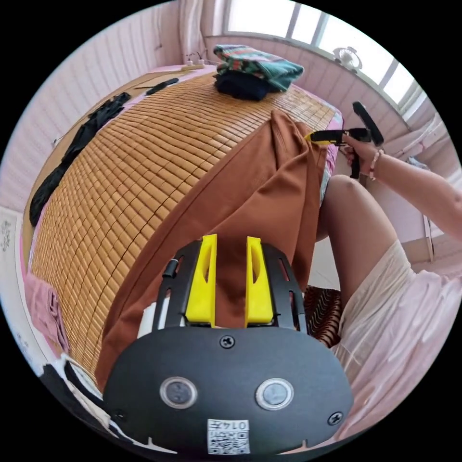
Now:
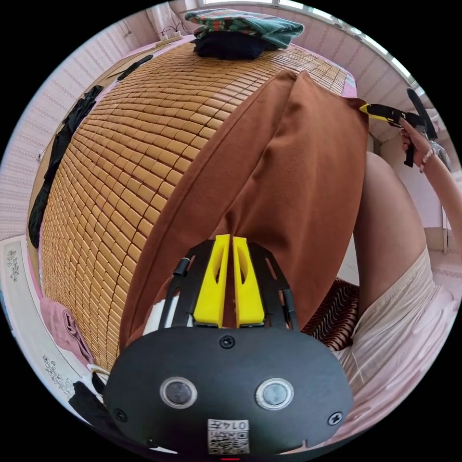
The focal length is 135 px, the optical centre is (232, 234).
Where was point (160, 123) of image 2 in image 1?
[183, 141]
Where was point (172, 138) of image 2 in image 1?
[192, 154]
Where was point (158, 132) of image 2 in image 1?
[182, 147]
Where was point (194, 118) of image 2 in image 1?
[211, 142]
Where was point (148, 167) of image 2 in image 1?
[172, 170]
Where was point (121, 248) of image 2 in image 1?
[136, 226]
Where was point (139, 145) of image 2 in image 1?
[165, 153]
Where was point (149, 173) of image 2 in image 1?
[172, 175]
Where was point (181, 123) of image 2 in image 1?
[201, 144]
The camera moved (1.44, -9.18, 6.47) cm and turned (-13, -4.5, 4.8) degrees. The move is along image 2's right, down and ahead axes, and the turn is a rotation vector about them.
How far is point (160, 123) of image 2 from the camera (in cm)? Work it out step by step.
Same point in image 1: (183, 141)
Lens distortion: too large to triangulate
Depth: about 22.4 cm
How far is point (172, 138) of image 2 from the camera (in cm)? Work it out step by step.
Same point in image 1: (192, 154)
Lens distortion: too large to triangulate
Depth: about 22.2 cm
